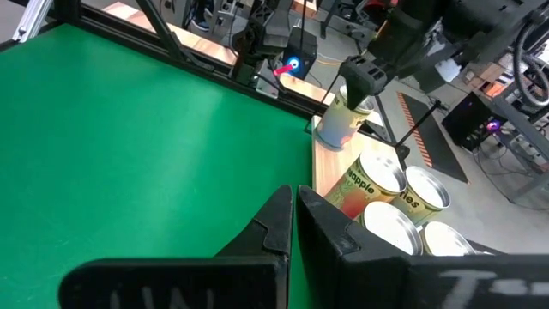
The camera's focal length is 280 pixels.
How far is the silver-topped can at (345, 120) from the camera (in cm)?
48.4
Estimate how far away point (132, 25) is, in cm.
59.6
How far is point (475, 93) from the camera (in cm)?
298.1
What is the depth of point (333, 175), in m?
0.461
